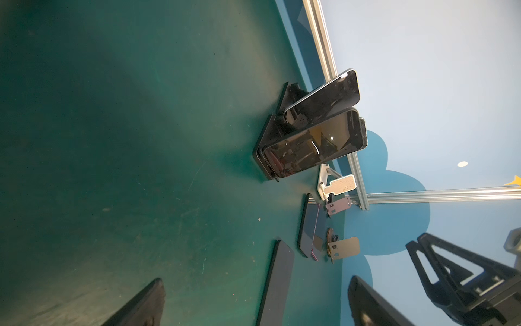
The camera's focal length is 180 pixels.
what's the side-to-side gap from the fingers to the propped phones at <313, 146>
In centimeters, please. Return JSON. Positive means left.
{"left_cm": -8.8}
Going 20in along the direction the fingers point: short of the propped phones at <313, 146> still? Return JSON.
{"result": false}
